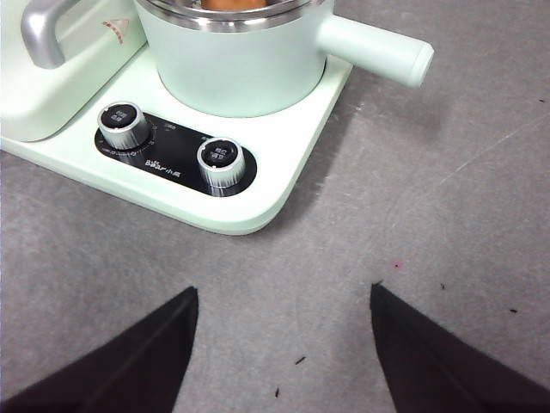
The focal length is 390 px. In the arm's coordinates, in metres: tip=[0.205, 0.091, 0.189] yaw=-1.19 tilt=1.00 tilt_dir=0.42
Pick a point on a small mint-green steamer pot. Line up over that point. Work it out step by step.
Small mint-green steamer pot: pixel (247, 64)
Where the gripper would land: (295, 399)
Gap right in the image ≈ -0.029 m
Gap up in the image ≈ 0.196 m
Image right, in the arm's axes = (cos(yaw), sin(yaw)) = (cos(-1.19), sin(-1.19)) = (0.372, -0.928)
Image up, in the arm's axes = (-sin(yaw), cos(yaw)) = (0.928, 0.372)
Move = gap right × image right + gap up × image up = -0.029 × (0.372, -0.928) + 0.196 × (0.928, 0.372) = (0.171, 0.100) m
New position = tip + move = (0.205, 0.091) + (0.171, 0.100) = (0.376, 0.191) m
Length of the move = √(0.171² + 0.100²) = 0.198 m
Lined up to begin with (within 0.02 m)? 0.198 ≥ 0.02, so no
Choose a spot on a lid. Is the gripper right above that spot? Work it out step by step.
Lid: pixel (186, 13)
Where the gripper would land: (295, 399)
Gap right in the image ≈ -0.064 m
Gap up in the image ≈ 0.200 m
Image right, in the arm's axes = (cos(yaw), sin(yaw)) = (cos(-1.19), sin(-1.19)) = (0.372, -0.928)
Image up, in the arm's axes = (-sin(yaw), cos(yaw)) = (0.928, 0.372)
Move = gap right × image right + gap up × image up = -0.064 × (0.372, -0.928) + 0.200 × (0.928, 0.372) = (0.162, 0.134) m
New position = tip + move = (0.205, 0.091) + (0.162, 0.134) = (0.367, 0.225) m
Length of the move = √(0.162² + 0.134²) = 0.210 m
Lined up (within 0.02 m)? 0.210 ≥ 0.02, so no
